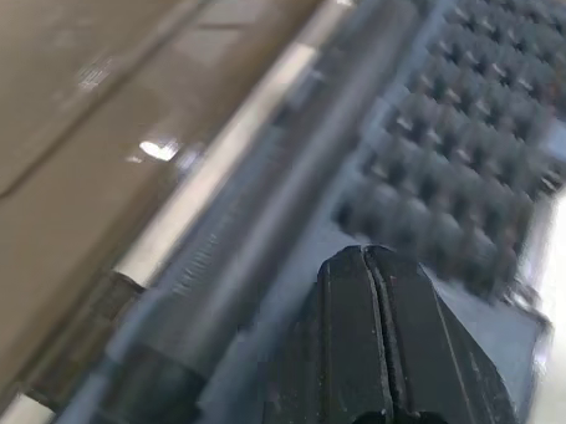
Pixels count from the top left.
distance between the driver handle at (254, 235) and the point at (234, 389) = 3.1 cm.
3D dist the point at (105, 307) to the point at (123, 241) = 1.5 cm.
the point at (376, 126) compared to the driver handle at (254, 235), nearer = The driver handle at (254, 235).
